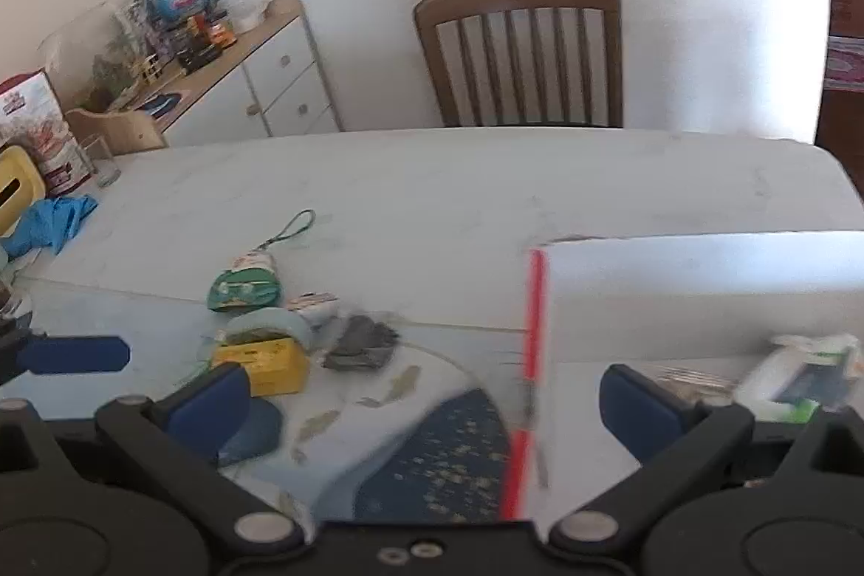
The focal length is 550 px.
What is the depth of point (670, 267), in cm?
30.4
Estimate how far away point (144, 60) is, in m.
1.098
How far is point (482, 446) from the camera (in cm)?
34.3
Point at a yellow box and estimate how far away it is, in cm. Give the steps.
Position in the image: (278, 365)
Endpoints: (257, 342), (265, 396)
Span in the image = √((265 - 257)² + (396 - 342)²) = 55 px
Real span ≈ 4.2 cm
Distance = focal length · real span / span in the image = 550 · 4.2 / 55 = 42.0 cm
